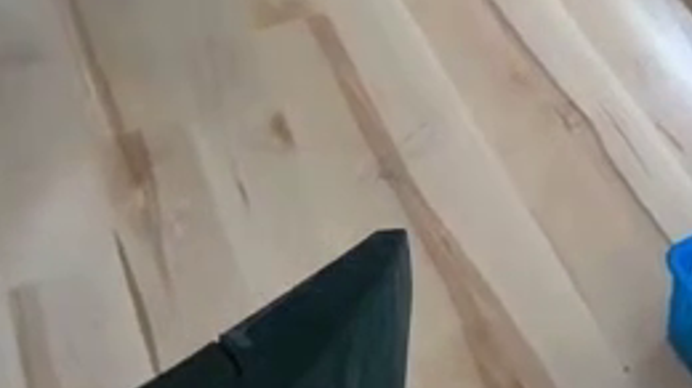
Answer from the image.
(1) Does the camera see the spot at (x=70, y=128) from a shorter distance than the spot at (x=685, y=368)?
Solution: no
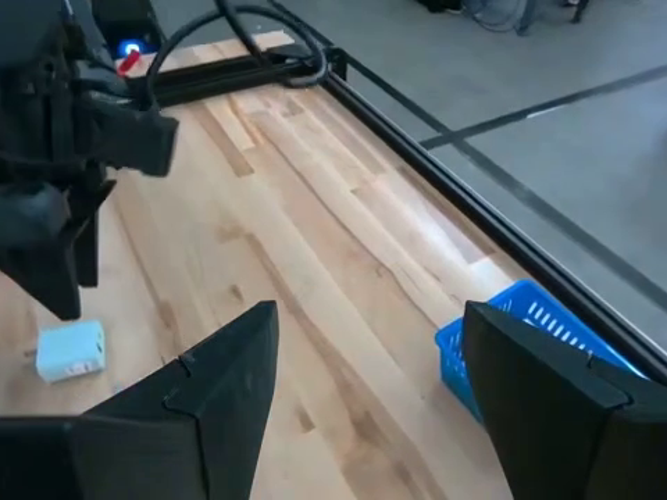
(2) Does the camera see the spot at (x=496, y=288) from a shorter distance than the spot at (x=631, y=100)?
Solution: yes
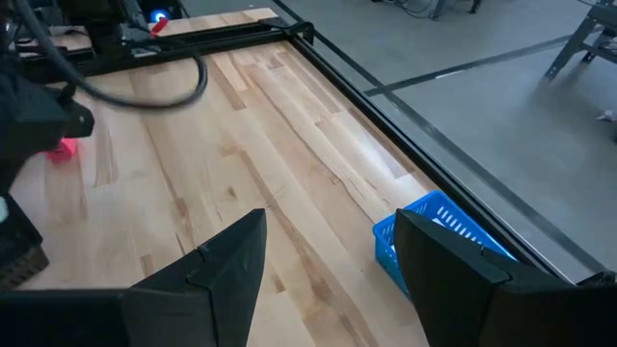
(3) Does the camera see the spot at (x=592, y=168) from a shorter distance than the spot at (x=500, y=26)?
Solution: yes
